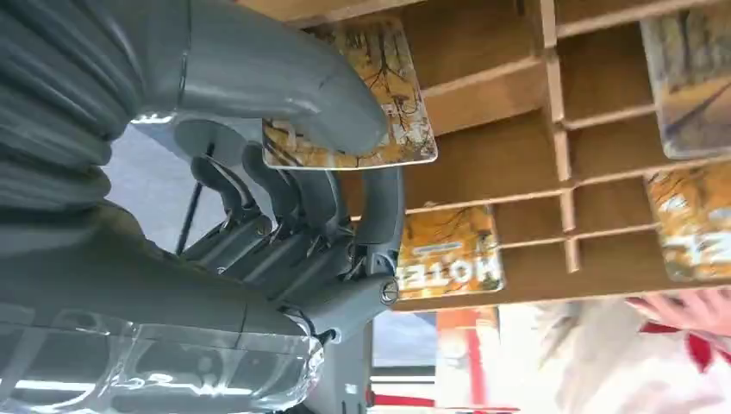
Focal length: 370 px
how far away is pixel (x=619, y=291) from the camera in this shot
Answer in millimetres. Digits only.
155
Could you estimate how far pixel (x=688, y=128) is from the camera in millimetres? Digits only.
112
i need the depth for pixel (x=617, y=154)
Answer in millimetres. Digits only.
134
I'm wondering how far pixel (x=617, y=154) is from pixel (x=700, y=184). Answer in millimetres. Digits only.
33
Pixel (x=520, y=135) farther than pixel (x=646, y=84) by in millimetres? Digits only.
31
